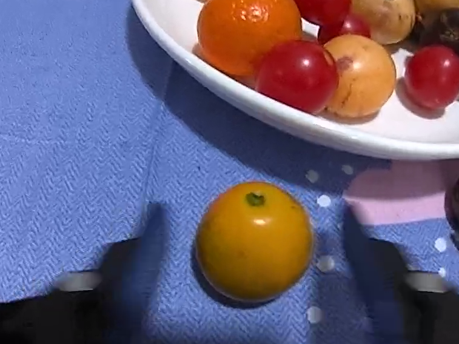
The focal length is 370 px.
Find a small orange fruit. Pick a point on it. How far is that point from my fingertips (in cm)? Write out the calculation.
Where the fingertips would meet: at (251, 215), depth ≈ 13.1 cm
Small orange fruit: at (254, 241), depth ≈ 9.7 cm
Forward = object depth − fingertip depth = 9.7 − 13.1 = -3.4 cm
Right of the fingertips ≈ 0.1 cm
Down from the fingertips ≈ -0.2 cm
Straight-line distance = √(forward² + right² + down²) = √((-3.4)² + 0.1² + (-0.2)²) = 3.4 cm
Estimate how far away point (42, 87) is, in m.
0.164
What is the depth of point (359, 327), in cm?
11.4
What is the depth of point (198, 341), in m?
0.104
